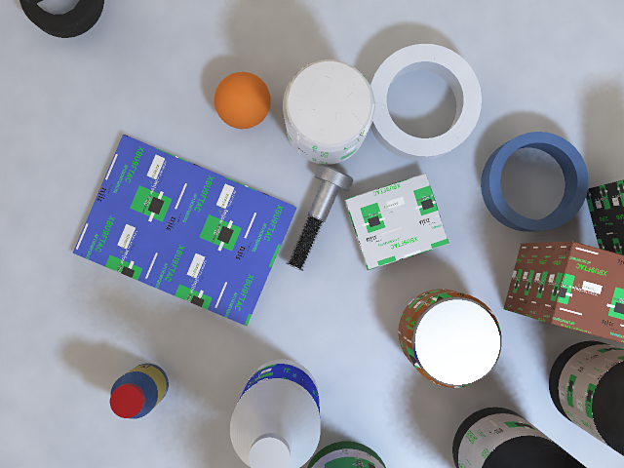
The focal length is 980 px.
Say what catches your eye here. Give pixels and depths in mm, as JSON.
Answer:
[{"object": "bolt", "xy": [319, 211], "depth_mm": 984}]

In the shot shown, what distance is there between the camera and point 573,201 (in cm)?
96.5

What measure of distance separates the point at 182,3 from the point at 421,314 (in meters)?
0.407

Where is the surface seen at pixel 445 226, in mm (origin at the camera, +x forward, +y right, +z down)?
(1012, 137, -8)

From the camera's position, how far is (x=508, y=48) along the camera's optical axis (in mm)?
1016

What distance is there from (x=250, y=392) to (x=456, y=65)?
1.259 ft

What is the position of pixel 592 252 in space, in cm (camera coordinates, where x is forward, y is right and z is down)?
(81.0, 23.1, 1.5)

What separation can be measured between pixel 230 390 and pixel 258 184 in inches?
8.40

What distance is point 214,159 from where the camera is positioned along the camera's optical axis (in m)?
1.013

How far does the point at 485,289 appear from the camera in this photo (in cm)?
101.1

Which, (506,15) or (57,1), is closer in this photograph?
(57,1)

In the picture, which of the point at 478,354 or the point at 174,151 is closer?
the point at 478,354

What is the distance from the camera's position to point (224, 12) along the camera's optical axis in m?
1.016

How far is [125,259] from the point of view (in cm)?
100.2

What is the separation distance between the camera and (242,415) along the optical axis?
0.805 meters

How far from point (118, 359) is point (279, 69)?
1.118ft

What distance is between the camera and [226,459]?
100.8 cm
